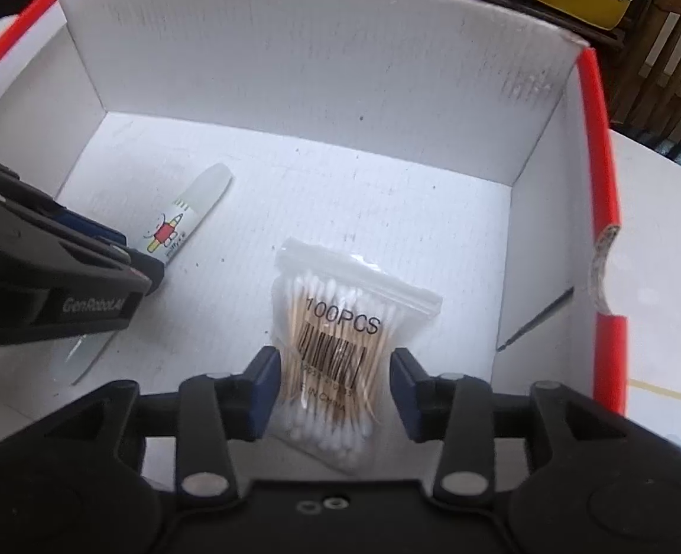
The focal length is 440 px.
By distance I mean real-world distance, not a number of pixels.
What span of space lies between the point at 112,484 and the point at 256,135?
23.3cm

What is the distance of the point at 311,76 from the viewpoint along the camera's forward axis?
0.209 metres

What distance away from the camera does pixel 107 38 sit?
0.663 ft

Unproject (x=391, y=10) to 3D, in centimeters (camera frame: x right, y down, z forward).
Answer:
(2.2, -11.4, 16.4)

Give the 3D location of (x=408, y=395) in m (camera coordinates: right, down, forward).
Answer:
(0.018, 0.032, 0.114)

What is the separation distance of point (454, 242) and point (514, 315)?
5.6 cm

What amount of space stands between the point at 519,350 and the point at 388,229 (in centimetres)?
9.6

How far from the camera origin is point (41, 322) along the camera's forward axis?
79 mm

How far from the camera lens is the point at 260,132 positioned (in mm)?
255

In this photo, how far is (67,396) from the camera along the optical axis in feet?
0.619

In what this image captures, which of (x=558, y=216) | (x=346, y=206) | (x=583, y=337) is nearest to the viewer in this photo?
(x=583, y=337)

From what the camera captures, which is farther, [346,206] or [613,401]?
[346,206]

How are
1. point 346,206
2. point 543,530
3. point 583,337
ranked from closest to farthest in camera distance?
point 543,530, point 583,337, point 346,206

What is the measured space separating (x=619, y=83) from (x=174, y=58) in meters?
0.790

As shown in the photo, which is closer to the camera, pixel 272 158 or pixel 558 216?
pixel 558 216

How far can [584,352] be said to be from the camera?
112 mm

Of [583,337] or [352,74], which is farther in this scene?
[352,74]

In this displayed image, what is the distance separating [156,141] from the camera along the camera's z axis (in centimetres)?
25.3

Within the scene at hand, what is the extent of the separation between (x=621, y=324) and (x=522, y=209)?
0.408 feet

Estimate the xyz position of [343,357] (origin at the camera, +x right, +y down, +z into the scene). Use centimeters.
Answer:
(0.1, 3.3, 17.7)

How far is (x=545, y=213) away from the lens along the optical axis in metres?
0.175

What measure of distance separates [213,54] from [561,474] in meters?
0.234

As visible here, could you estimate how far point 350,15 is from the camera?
17.0 cm
